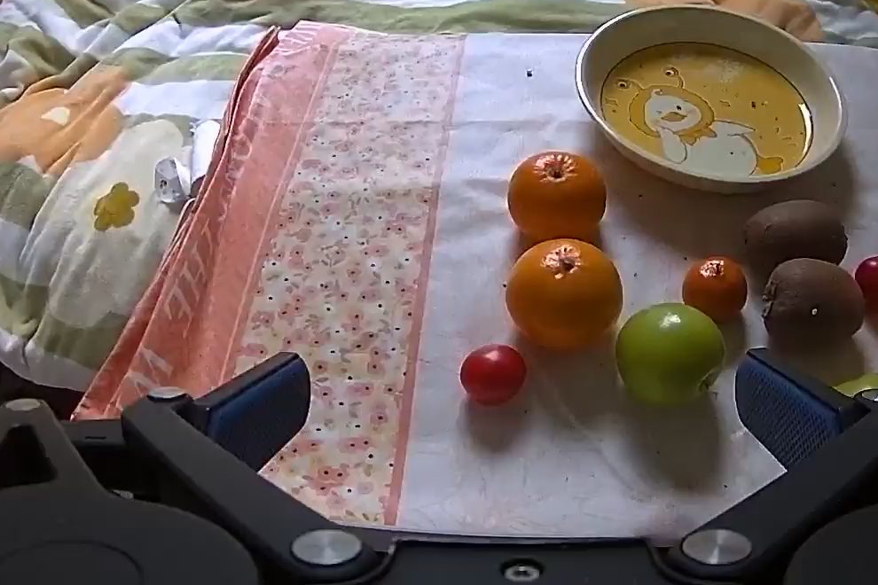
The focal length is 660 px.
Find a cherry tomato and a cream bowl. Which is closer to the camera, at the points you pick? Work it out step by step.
Cherry tomato: pixel (495, 370), depth ≈ 32.9 cm
Cream bowl: pixel (638, 30), depth ≈ 51.6 cm
Depths: 32.9 < 51.6
Answer: cherry tomato
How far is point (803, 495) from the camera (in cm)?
6.7
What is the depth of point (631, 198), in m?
0.431
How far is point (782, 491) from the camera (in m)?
0.068
